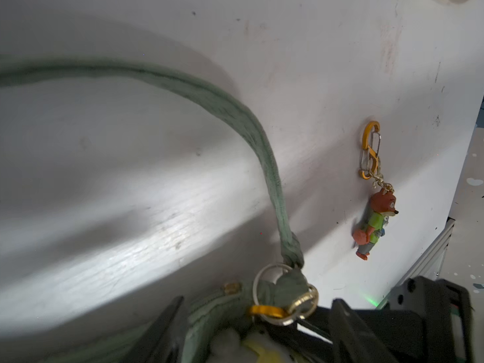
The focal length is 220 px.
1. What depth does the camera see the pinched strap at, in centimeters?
Roughly 7.0 centimeters
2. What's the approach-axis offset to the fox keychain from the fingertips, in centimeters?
Roughly 12.4 centimeters
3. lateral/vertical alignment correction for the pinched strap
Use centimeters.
7.7 centimeters left, 8.6 centimeters up
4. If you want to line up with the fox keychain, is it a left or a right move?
Right
